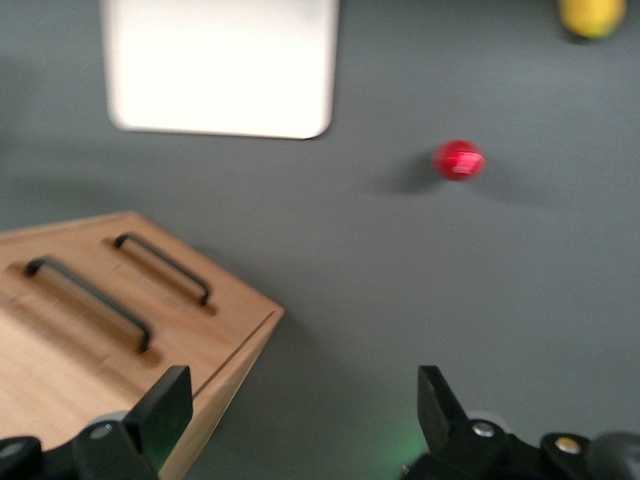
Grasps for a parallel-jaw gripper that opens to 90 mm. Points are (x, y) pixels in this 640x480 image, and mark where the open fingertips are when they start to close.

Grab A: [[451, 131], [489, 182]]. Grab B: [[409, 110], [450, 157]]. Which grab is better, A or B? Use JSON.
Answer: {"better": "A", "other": "finger_hits_object"}

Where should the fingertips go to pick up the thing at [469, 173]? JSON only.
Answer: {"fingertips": [[443, 183], [484, 147]]}

